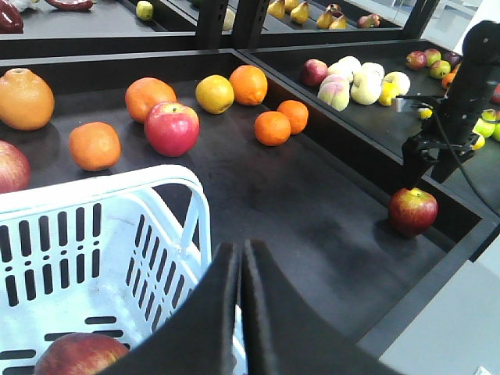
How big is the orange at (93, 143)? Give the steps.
Actual span ≈ 7.2 cm
Endpoints: (89, 123), (100, 169)
Span in the image = √((100 - 89)² + (169 - 123)²) = 47 px
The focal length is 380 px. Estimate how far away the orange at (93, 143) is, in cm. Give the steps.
Distance = focal length · actual span / span in the image = 380 · 7.2 / 47 = 58.2 cm
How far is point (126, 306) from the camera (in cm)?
44.9
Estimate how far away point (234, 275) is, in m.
0.094
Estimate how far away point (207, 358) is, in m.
0.061
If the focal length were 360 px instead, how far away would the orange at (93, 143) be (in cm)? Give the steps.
Distance = focal length · actual span / span in the image = 360 · 7.2 / 47 = 55.1 cm
